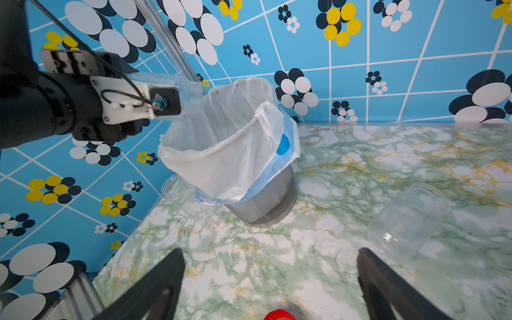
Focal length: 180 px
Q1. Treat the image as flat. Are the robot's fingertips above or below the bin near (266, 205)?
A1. below

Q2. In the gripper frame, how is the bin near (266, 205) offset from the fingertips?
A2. left 2 millimeters, then down 180 millimeters, then forward 247 millimeters

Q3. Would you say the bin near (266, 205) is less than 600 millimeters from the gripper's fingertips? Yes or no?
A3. yes

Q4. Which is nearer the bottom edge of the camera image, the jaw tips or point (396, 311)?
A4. point (396, 311)

